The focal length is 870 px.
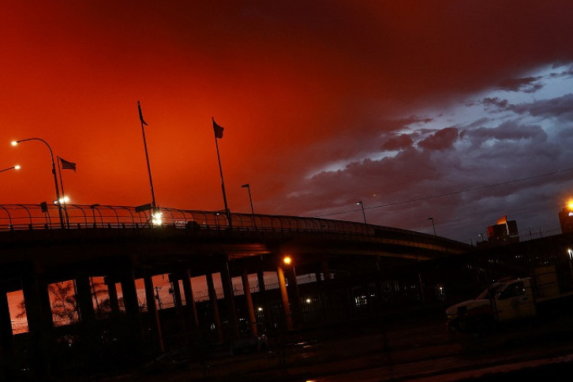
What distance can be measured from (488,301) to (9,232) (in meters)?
43.5

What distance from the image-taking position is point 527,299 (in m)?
32.9

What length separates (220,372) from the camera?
3632 centimetres

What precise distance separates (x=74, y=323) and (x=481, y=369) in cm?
2563

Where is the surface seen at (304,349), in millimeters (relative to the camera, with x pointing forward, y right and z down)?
(44298, 904, 8072)

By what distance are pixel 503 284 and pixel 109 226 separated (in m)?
47.7

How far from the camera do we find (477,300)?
113ft

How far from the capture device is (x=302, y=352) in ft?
138

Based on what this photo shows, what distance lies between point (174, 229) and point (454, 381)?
206 feet

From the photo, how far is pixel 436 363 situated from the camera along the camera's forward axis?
2456 cm

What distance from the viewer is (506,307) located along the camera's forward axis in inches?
1303

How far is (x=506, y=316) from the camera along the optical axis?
108 feet

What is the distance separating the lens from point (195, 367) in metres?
43.6

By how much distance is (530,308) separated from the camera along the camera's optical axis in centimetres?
3283

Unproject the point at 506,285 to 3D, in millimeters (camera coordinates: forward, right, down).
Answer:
(33585, 8486, 3648)

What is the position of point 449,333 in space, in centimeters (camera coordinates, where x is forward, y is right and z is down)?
(3784, 709, 620)
